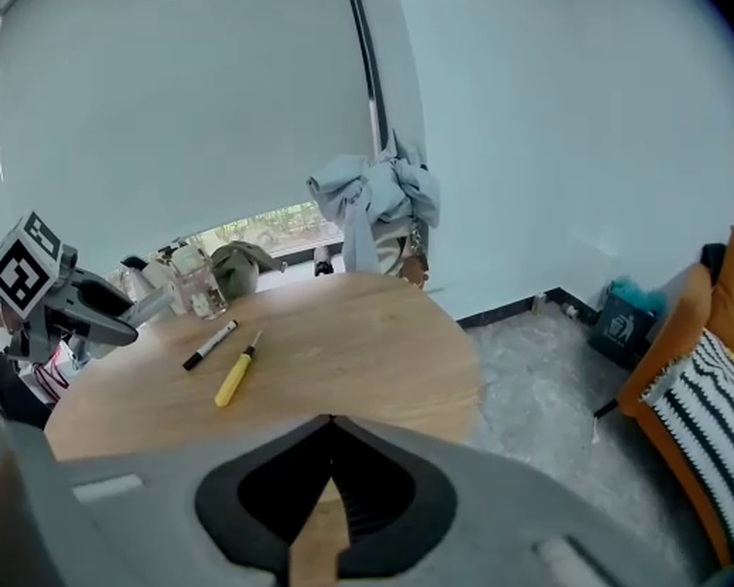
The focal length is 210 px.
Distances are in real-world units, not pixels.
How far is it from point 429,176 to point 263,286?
618 mm

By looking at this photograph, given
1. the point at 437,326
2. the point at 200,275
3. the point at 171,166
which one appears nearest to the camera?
the point at 437,326

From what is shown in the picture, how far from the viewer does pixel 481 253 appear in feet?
2.567

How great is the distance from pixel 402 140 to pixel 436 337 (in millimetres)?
546

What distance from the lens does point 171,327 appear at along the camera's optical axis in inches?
16.97

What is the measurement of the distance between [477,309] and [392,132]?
2.522ft

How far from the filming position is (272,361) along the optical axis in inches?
12.36

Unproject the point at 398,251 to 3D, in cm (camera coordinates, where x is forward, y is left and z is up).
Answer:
(65.1, -9.5, 12.9)

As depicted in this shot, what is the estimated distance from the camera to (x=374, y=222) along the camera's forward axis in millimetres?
495

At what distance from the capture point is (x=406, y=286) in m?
0.482

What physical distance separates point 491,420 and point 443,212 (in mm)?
680

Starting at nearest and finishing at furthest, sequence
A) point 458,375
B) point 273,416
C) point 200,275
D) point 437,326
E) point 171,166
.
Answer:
point 273,416
point 458,375
point 437,326
point 200,275
point 171,166

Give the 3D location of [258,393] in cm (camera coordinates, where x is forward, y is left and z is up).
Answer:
(25.9, 15.3, -14.3)

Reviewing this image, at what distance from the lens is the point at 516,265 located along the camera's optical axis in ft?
2.889

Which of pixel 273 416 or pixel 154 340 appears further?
pixel 154 340

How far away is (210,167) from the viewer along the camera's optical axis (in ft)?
1.845

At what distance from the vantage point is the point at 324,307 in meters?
0.437

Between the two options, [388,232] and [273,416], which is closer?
[273,416]

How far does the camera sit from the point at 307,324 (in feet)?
1.292

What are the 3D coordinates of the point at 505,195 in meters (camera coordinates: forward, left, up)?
(0.694, -0.504, 0.354)

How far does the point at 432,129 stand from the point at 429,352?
1.912 feet

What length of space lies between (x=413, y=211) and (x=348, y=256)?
21.0 centimetres

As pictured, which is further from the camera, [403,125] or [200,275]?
[403,125]
